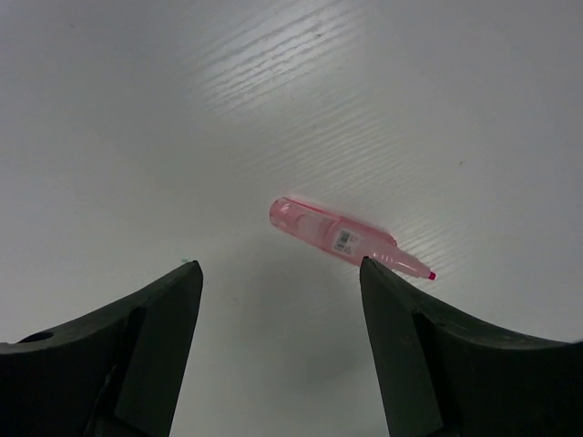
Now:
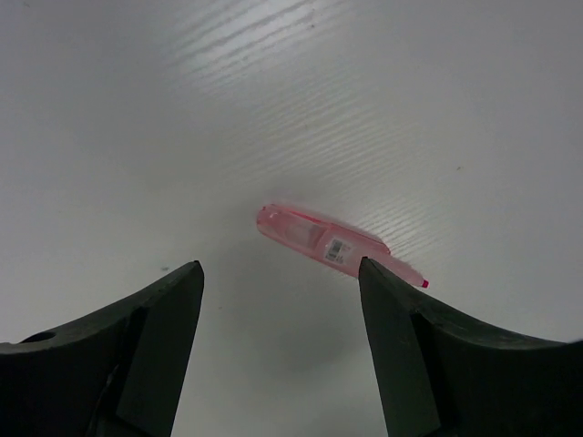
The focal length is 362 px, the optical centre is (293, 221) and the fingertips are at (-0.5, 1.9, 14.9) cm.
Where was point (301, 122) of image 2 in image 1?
[310, 122]
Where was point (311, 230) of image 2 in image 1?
[320, 222]
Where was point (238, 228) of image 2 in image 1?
[251, 223]
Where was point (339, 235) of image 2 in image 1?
[347, 226]
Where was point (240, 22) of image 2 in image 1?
[253, 33]
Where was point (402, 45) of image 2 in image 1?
[402, 50]
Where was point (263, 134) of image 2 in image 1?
[274, 133]
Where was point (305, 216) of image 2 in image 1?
[315, 208]
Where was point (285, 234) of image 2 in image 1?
[296, 226]
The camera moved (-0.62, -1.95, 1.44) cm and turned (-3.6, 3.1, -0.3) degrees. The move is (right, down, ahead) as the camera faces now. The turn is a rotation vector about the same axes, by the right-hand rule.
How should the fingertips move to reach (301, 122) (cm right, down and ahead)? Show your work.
In image 1: (310, 122)
Lens distortion: small
Without the rotation = (310, 122) rotated by (3.6, -3.1, 0.3) degrees = (291, 97)
Parallax in y = 97 - 122 = -25 px
Pixels from centre = 97 - 221 = -124 px
Depth = (focal length * move down - pixels from centre * move ahead) / parallax = (362 * (-1.95) - (-124) * 1.44) / (-25) = (-705.9 - (-178.56)) / (-25) = -527.34 / (-25) = 21.1 cm
Right of the camera = (x - centre x) * depth / focal length = (301 - 293) * 21.1 / 362 = 0.5 cm
Down from the camera = (y - centre y) * depth / focal length = (122 - 221) * 21.1 / 362 = -5.8 cm
From the fingertips = (right, down, depth) - fingertips = (0.5, -5.8, 21.1) - (-0.5, 1.9, 14.9) = (1.0, -7.7, 6.2) cm
Between the fingers? no
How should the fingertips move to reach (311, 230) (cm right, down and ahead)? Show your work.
In image 1: (320, 222)
Lens distortion: small
Without the rotation = (320, 222) rotated by (3.6, -3.1, 0.3) degrees = (300, 199)
Parallax in y = 199 - 230 = -31 px
Pixels from centre = 199 - 221 = -22 px
Depth = (focal length * move down - pixels from centre * move ahead) / parallax = (362 * (-1.95) - (-22) * 1.44) / (-31) = (-705.9 - (-31.68)) / (-31) = -674.22 / (-31) = 21.7 cm
Right of the camera = (x - centre x) * depth / focal length = (311 - 293) * 21.7 / 362 = 1.1 cm
Down from the camera = (y - centre y) * depth / focal length = (230 - 221) * 21.7 / 362 = 0.5 cm
From the fingertips = (right, down, depth) - fingertips = (1.1, 0.5, 21.7) - (-0.5, 1.9, 14.9) = (1.6, -1.4, 6.8) cm
Between the fingers? no
